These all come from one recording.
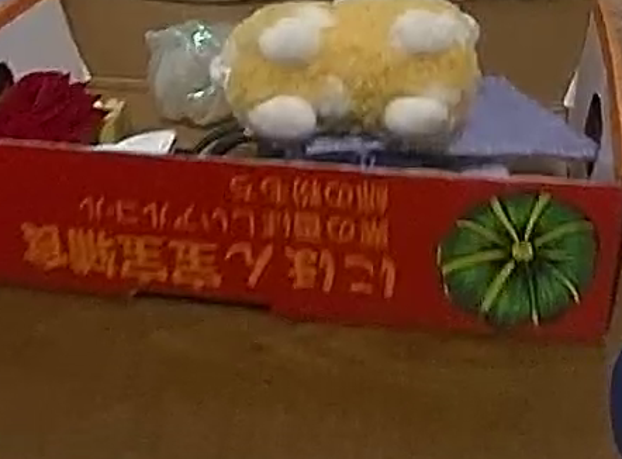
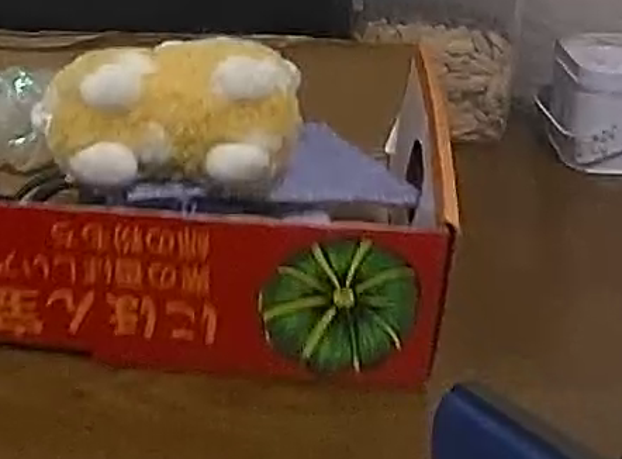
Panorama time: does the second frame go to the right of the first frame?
yes
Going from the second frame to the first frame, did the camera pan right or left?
left
